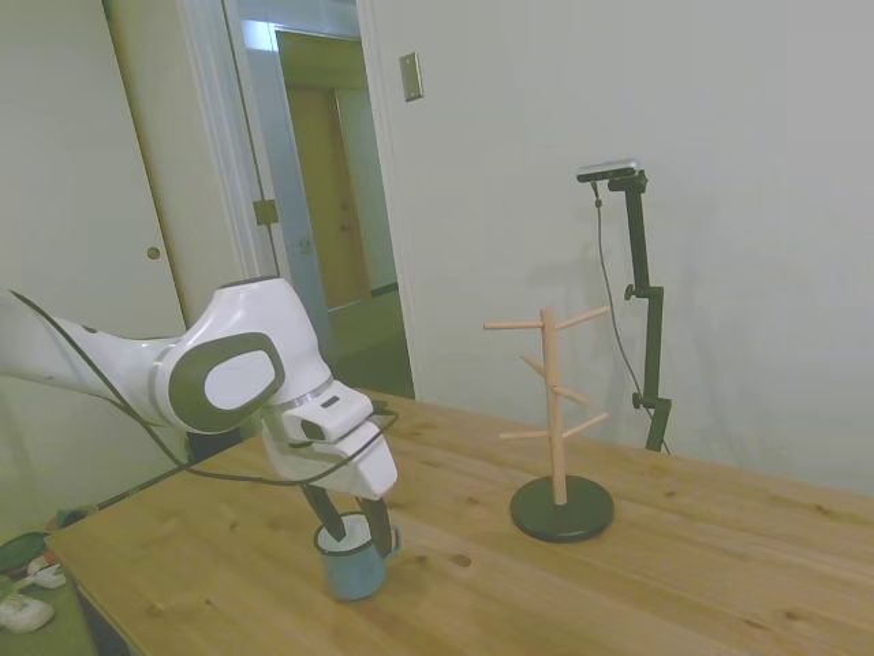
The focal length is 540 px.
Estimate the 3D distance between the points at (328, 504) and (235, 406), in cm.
24.0
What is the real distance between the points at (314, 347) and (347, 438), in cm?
10.5
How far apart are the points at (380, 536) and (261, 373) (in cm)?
24.5
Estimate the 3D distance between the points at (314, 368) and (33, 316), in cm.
25.5
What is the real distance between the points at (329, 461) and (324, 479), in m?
0.04
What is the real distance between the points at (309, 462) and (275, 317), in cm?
18.4
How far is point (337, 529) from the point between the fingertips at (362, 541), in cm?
4.2
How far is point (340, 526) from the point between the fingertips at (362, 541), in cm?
4.2
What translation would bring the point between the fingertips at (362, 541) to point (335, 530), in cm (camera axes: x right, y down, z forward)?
-3.8, -0.6, 1.9
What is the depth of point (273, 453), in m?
0.67
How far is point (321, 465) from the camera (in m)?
0.61
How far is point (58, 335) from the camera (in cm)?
50.0
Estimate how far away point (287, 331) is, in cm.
55.7
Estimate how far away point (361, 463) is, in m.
0.55
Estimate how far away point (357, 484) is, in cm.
57.7
